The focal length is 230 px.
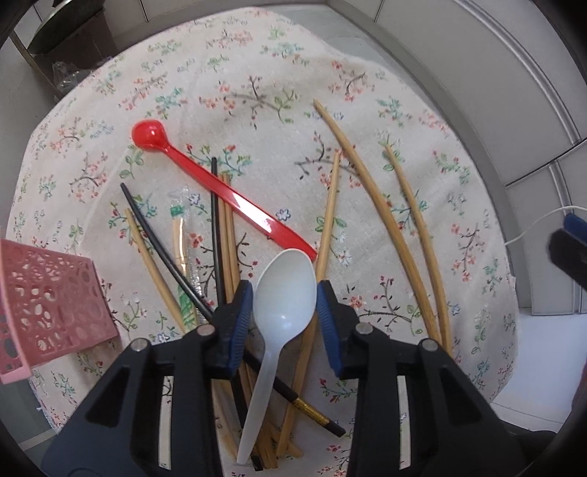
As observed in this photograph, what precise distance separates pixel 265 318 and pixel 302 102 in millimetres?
173

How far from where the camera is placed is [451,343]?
137 millimetres

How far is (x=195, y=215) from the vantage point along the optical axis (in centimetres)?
15.0

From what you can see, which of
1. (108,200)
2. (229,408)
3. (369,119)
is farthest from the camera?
(369,119)

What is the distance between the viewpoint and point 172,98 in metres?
0.16

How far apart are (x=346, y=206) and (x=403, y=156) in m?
0.08

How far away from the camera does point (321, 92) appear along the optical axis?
0.18 metres

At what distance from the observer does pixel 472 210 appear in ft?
0.54

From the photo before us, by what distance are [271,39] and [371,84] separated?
0.12 m

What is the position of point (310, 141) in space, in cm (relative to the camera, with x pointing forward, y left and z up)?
(16.6, -2.1, 7.0)

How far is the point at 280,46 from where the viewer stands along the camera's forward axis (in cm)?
18.3

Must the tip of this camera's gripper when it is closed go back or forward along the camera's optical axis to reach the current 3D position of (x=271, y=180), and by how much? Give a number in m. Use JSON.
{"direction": "forward", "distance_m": 0.027}

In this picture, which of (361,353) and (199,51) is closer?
(361,353)

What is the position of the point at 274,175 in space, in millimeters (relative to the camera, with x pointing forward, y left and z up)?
(159, 7, 40)

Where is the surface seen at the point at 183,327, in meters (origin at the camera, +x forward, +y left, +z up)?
(0.132, 0.068, -0.066)

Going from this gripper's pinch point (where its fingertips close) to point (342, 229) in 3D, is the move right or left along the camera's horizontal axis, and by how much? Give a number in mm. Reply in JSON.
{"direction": "right", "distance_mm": 41}

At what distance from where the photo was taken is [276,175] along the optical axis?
15.9 cm

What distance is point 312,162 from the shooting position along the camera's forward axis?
0.532ft

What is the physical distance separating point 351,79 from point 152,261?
0.808ft

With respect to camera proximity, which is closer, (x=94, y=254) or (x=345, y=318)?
(x=345, y=318)

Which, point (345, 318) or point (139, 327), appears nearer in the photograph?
point (345, 318)

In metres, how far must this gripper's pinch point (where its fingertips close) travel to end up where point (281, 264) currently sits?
0.02

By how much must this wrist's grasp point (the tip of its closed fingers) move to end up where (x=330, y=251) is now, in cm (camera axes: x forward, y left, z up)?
(1.9, -3.2, 2.1)

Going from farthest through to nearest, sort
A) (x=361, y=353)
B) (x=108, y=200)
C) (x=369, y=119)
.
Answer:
(x=369, y=119), (x=108, y=200), (x=361, y=353)

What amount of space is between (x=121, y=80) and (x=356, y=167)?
0.27 metres

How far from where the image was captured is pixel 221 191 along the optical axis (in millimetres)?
150

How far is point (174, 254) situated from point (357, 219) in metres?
0.13
